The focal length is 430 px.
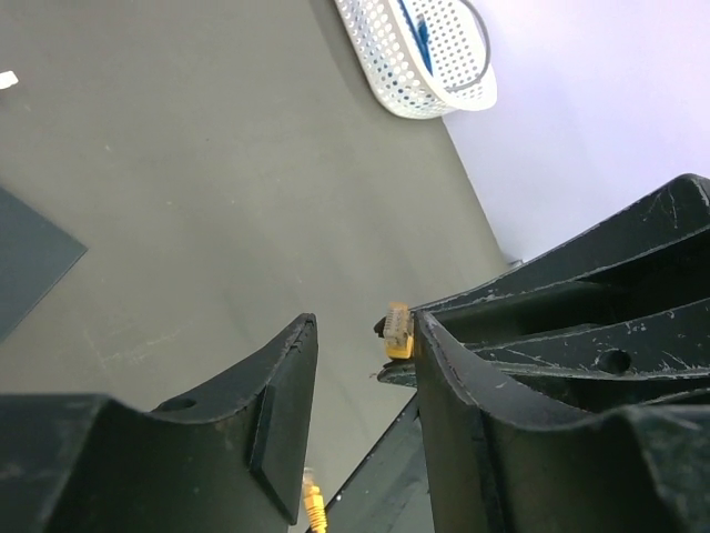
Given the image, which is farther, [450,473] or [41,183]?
[41,183]

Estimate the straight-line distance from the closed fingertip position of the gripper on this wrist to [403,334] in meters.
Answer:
0.02

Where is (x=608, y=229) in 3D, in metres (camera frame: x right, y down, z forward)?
(0.087, -0.013, 0.150)

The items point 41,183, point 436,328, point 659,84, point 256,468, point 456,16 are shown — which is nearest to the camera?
point 256,468

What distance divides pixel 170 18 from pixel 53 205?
20.0cm

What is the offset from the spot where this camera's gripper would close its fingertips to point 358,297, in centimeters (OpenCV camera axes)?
(-0.3, 1.1, 29.1)

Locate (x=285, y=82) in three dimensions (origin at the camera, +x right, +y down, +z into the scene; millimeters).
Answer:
(-78, -191, 447)

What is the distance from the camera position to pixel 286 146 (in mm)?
424

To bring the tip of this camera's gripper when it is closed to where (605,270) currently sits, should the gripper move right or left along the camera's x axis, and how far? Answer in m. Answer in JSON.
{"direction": "right", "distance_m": 0.082}

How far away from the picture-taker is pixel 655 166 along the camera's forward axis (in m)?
0.59

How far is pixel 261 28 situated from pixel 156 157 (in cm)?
20.7

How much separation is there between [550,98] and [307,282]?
0.48 m

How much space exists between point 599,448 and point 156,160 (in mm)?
348

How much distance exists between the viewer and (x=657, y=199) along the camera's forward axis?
142 millimetres

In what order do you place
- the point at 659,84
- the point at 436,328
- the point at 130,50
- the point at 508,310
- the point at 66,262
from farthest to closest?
the point at 659,84, the point at 130,50, the point at 66,262, the point at 508,310, the point at 436,328

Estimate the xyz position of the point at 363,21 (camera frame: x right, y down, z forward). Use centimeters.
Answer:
(0.3, -29.7, 52.1)

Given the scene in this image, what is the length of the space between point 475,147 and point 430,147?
0.12 metres

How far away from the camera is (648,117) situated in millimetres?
575

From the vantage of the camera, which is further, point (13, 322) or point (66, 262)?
point (66, 262)

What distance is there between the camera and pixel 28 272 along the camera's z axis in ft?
0.74

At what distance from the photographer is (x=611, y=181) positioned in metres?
0.63

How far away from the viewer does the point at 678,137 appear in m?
0.56

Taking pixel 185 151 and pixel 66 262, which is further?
pixel 185 151

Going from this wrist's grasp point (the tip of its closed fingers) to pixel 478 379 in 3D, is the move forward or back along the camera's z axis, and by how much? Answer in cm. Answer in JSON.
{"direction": "back", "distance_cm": 6.2}

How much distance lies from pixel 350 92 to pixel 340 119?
0.168 ft

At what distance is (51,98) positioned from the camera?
0.28 metres

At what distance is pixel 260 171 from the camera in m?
0.39
